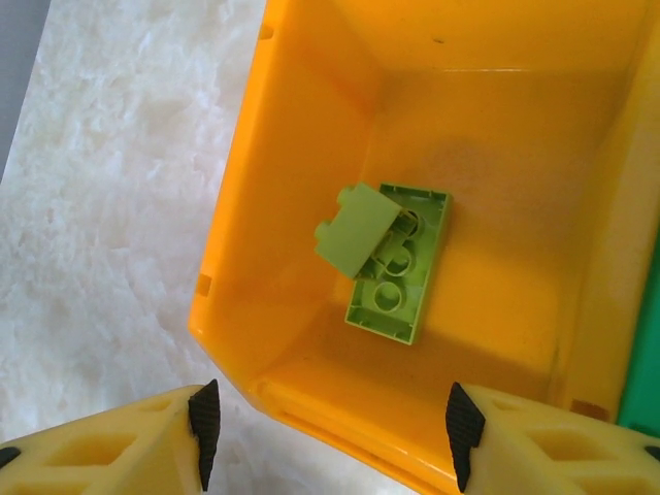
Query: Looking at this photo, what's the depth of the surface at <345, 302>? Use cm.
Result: Around 19.7 centimetres
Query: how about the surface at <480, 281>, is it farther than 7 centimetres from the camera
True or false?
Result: True
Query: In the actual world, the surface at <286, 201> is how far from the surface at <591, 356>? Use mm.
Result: Around 108 millimetres
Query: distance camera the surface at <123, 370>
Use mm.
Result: Around 276 millimetres
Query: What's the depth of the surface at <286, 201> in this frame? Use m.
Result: Around 0.154 metres
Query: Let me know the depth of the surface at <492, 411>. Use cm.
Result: Around 7.4 centimetres
